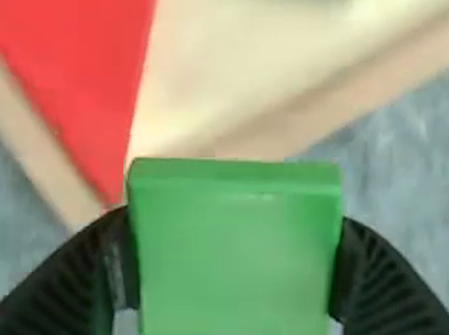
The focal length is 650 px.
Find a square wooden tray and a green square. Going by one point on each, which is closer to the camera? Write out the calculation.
Square wooden tray: at (261, 65), depth ≈ 14.9 cm
Green square: at (235, 236), depth ≈ 11.2 cm
Compare the depths: 11.2 < 14.9
Answer: green square
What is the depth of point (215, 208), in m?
0.110
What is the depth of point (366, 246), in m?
0.112
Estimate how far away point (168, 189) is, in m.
0.109
